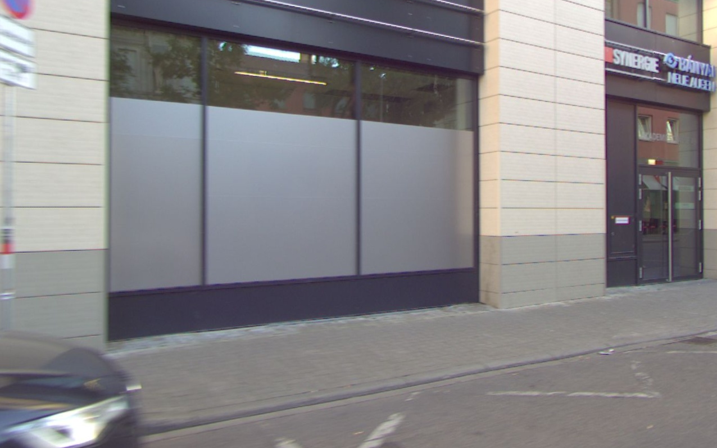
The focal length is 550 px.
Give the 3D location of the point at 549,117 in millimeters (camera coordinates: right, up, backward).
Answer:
(3177, 1708, -9180)

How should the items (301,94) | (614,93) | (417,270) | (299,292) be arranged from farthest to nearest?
(301,94) → (614,93) → (417,270) → (299,292)

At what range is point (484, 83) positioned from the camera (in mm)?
8708

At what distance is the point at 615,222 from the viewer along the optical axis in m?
10.9

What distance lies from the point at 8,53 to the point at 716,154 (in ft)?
43.0

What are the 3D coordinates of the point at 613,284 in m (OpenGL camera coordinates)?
(4.72, -1.07, -10.32)

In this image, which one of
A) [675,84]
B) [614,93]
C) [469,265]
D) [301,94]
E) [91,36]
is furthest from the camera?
[301,94]

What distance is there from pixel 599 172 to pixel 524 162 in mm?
1868

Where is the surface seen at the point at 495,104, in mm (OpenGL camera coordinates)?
(2132, 1783, -8573)

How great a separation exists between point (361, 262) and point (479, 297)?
2.23 meters

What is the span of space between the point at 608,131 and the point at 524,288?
4.02m

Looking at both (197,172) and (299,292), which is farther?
(299,292)

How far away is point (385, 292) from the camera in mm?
8100

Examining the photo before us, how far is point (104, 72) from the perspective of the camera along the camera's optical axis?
580 cm

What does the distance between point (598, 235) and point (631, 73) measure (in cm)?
336

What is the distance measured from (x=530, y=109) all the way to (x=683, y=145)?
593 centimetres

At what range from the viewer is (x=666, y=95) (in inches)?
452

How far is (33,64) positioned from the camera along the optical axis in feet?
14.2

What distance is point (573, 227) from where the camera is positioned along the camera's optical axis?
954 cm

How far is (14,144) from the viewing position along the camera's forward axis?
5.12 meters

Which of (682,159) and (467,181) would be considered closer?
(467,181)

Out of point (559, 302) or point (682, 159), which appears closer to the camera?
point (559, 302)

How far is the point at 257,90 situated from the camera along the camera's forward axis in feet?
66.6
